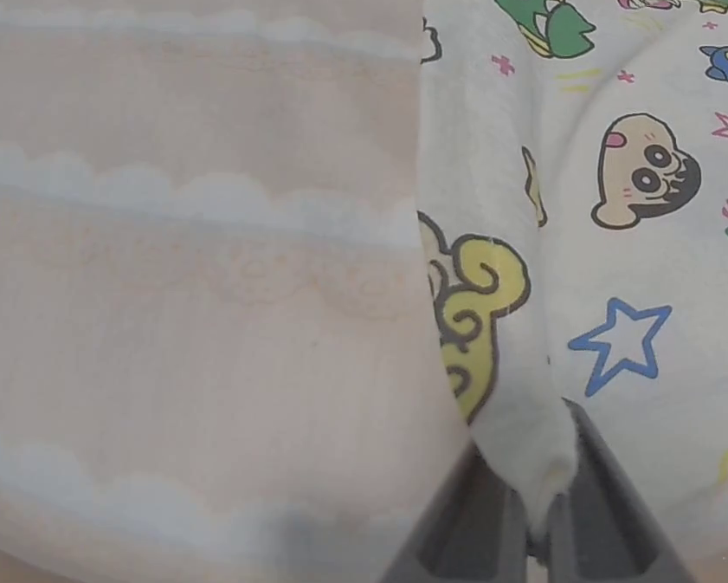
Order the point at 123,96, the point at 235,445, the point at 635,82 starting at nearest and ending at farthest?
the point at 235,445 → the point at 635,82 → the point at 123,96

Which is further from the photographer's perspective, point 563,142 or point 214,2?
point 214,2

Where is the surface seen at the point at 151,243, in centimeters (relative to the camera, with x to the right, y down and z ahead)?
(-5.6, -1.0, 12.1)

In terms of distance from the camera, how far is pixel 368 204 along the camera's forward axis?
0.121m

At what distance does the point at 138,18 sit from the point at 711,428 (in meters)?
0.239

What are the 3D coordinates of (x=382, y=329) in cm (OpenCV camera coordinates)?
(0.4, 0.9, 10.8)

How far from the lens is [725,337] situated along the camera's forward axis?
0.087 meters

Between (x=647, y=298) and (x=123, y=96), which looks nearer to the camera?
(x=647, y=298)

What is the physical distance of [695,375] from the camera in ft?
0.278

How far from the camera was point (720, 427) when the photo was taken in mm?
82

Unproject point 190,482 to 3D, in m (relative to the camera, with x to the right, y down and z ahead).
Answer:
(-0.039, 0.042, 0.102)

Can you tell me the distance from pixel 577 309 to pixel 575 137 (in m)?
0.055

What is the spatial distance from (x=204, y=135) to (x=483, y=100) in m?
0.085

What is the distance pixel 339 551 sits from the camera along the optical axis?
99 mm

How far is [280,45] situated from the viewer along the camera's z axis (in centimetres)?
15.4

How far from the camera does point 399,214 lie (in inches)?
4.64

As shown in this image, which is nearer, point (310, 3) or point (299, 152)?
point (299, 152)

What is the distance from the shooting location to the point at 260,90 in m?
0.143

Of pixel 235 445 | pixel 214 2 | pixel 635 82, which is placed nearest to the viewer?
pixel 235 445

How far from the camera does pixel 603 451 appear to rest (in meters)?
0.071

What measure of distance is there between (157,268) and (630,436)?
0.117 m

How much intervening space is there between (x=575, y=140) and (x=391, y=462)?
0.099 meters
